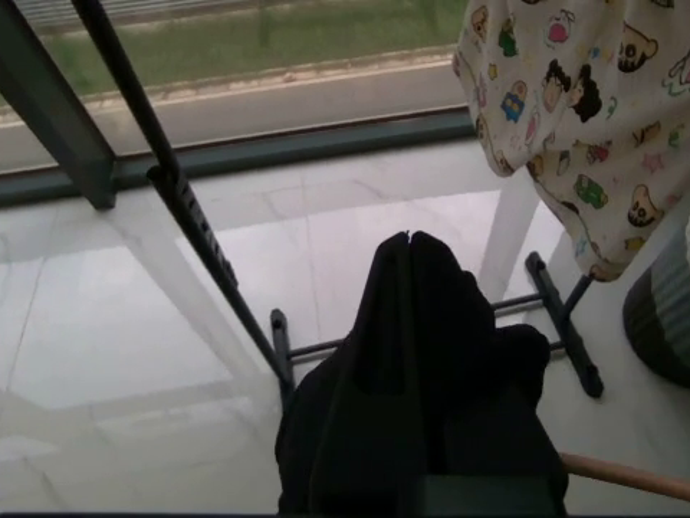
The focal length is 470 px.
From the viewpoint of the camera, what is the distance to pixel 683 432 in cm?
101.0

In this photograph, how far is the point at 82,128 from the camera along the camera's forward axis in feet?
4.445

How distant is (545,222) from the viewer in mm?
1352

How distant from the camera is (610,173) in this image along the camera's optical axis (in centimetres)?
50.0

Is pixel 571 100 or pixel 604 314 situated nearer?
pixel 571 100

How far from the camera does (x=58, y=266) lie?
1.377 m

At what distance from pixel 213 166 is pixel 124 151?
0.938ft

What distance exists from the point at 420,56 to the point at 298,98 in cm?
38.8

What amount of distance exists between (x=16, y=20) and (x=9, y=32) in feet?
0.146

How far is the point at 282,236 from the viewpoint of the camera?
1.388m

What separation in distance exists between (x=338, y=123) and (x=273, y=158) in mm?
243

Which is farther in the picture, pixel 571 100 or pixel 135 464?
pixel 135 464

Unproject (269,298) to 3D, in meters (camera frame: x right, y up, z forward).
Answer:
(-0.206, -0.109, 1.276)

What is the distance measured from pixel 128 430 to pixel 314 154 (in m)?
0.945

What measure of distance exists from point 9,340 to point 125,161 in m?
0.612

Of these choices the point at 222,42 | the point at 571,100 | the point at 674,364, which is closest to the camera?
the point at 571,100

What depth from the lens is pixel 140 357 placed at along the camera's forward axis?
1.206 m

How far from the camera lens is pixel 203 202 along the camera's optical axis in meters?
1.476

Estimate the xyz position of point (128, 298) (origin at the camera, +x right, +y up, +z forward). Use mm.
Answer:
(-594, -110, 1305)

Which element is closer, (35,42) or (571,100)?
(571,100)

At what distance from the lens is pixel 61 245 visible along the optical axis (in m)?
1.419

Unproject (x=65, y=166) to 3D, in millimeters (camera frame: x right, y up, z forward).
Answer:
(-779, 257, 1333)

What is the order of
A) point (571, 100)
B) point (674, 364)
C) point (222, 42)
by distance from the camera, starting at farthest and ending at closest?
point (222, 42), point (674, 364), point (571, 100)
